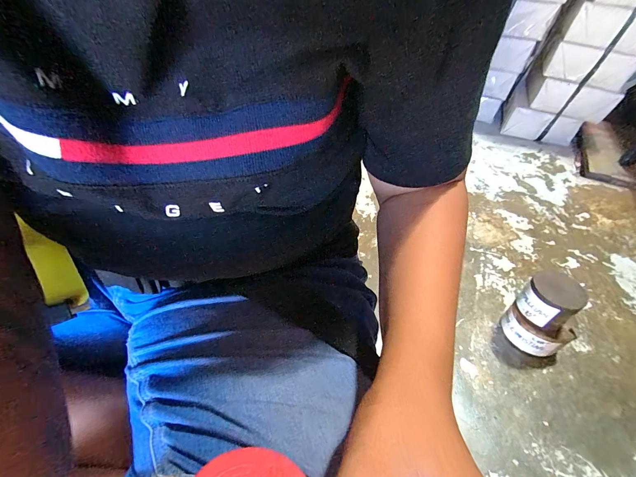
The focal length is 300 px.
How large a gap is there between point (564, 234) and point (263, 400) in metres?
0.679

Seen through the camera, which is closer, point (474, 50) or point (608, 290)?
point (474, 50)

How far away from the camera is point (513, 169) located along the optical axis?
0.783 m

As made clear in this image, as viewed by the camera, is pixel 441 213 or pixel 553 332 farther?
pixel 553 332

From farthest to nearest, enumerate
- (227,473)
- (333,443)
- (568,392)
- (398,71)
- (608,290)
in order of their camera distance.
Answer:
(608,290) → (568,392) → (398,71) → (333,443) → (227,473)

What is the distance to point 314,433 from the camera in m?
0.167

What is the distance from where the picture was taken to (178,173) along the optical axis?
0.603 feet

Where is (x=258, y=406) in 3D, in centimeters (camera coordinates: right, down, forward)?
(-3.5, 9.9, 17.7)

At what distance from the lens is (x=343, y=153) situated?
234mm

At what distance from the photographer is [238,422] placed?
170 mm

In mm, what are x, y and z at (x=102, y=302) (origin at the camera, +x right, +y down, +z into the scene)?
(-220, 66, 307)

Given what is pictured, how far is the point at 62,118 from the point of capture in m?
0.142

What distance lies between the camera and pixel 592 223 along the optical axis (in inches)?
24.88

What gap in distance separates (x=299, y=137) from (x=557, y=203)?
2.450 feet

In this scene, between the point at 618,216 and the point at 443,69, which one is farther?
the point at 618,216

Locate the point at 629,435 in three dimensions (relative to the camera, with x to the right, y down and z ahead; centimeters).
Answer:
(36.7, 23.2, 35.3)

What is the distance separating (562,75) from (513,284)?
26.10 inches

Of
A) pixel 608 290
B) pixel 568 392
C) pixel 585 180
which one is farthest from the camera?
pixel 585 180

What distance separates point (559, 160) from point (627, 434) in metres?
0.687

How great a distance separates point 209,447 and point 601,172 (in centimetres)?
101.1

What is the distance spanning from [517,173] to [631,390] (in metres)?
0.533

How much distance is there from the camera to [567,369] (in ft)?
1.336

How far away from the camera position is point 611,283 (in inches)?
20.37
